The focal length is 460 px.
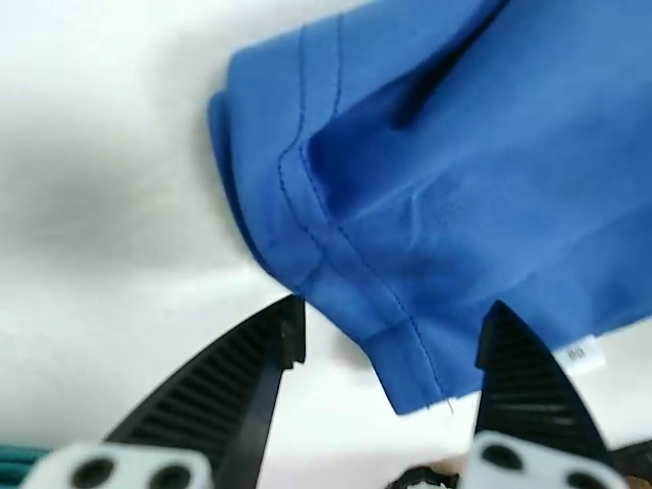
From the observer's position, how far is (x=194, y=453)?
0.078 meters

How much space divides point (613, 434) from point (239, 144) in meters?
0.255

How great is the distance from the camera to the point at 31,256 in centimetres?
12.5

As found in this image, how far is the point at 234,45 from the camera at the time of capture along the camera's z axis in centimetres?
9.8

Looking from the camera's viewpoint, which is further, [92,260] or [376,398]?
[376,398]

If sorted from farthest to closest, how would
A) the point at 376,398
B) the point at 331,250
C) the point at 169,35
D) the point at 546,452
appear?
the point at 376,398 → the point at 331,250 → the point at 169,35 → the point at 546,452

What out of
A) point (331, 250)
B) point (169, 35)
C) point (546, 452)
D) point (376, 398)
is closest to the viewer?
point (546, 452)

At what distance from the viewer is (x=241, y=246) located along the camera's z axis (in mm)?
132

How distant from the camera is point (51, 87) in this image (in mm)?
98

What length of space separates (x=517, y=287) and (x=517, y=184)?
0.034 meters

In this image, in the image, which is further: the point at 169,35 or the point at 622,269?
the point at 622,269

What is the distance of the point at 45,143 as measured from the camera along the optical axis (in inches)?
4.15

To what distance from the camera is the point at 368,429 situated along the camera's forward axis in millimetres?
209

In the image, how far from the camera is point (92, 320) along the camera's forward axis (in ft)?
0.467

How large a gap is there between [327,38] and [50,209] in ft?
0.264

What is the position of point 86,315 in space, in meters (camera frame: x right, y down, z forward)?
(-0.073, 0.021, 0.141)

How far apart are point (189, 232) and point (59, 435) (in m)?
0.114

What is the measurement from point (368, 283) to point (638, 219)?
3.20 inches

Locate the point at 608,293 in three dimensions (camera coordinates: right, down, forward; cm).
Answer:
(9.0, 1.5, 14.7)

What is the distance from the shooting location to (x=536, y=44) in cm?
9.5

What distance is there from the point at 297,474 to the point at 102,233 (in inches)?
6.37

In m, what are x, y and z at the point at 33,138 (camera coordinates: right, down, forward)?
(-0.066, -0.024, 0.104)
